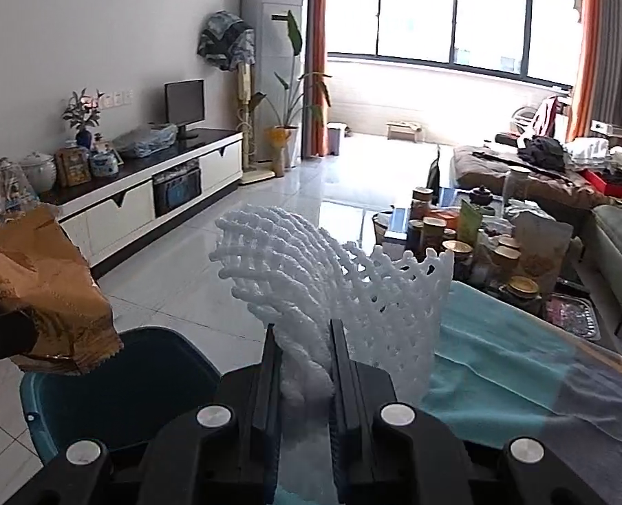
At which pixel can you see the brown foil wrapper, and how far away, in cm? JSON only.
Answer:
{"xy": [36, 287], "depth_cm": 16.9}

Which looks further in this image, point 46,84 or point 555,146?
point 555,146

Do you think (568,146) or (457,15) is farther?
(457,15)

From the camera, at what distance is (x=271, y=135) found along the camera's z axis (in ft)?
10.78

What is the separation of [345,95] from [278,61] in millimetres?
1940

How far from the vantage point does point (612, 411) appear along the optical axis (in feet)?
0.94

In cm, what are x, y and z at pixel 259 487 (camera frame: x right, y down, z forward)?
(-0.9, 4.1, 6.5)

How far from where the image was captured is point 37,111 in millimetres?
1584

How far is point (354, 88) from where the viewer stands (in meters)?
4.84

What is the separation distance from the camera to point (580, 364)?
348 millimetres

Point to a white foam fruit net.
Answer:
(339,294)

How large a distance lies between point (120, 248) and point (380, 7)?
165.58 inches

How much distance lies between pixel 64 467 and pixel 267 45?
135.68 inches

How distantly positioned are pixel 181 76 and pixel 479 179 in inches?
79.88

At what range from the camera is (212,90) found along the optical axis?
9.808 feet

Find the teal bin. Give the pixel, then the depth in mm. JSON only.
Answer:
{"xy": [133, 390], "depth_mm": 455}

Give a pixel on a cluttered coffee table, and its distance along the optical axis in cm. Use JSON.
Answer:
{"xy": [490, 252], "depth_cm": 103.7}

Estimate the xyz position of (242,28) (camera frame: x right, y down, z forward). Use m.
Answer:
(-0.502, -1.652, 2.784)

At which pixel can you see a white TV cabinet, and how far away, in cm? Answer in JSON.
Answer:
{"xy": [146, 190], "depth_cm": 200.1}

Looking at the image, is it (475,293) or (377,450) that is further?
(475,293)

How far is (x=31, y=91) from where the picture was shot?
151.7 centimetres

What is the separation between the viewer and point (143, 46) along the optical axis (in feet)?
7.13
